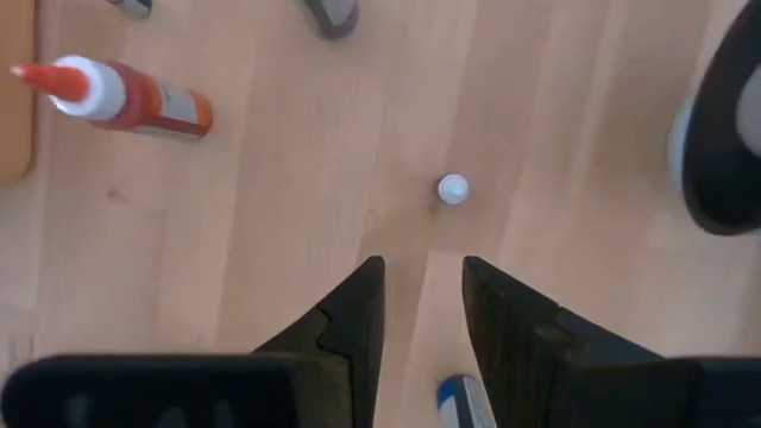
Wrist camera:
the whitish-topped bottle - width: 2.0 cm.
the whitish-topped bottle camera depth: 22.8 cm.
